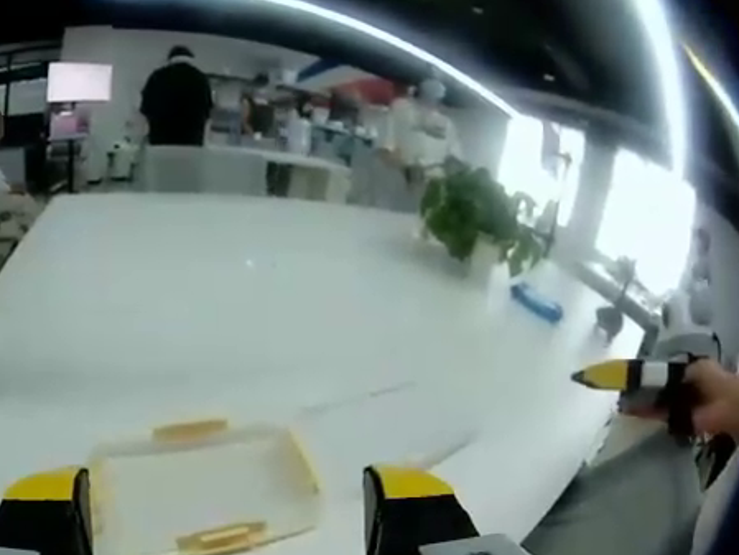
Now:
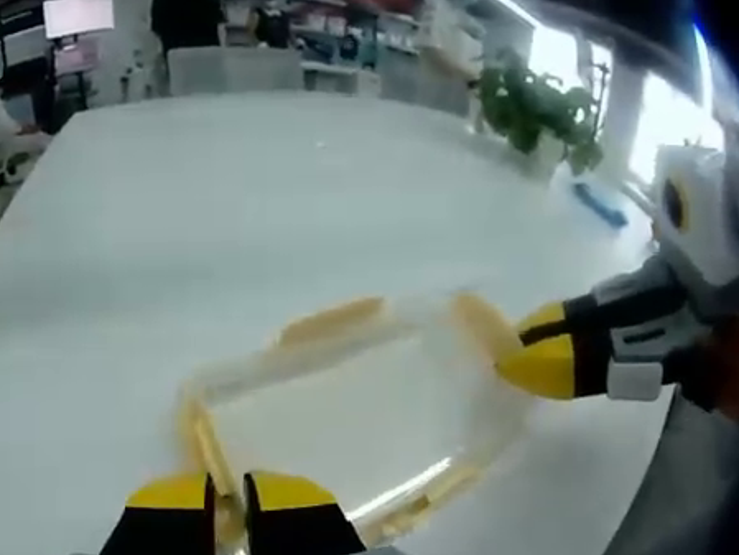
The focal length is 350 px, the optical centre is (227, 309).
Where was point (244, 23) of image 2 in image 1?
[235, 108]
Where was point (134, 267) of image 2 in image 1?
[78, 367]
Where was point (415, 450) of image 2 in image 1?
[241, 518]
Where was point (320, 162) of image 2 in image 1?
[247, 282]
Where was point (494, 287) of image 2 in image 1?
[365, 402]
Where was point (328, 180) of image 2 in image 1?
[247, 302]
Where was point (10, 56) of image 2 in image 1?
[12, 106]
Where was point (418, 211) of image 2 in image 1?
[318, 333]
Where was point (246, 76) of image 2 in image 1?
[214, 178]
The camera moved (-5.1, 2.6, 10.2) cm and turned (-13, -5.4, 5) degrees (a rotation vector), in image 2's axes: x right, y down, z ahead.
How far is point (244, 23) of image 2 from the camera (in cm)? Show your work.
Match in image 1: (235, 108)
Lens distortion: too large to triangulate
Depth by eye ≈ 314.8 cm
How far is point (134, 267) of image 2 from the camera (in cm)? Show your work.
Match in image 1: (78, 367)
Lens distortion: too large to triangulate
Depth by eye ≈ 27.1 cm
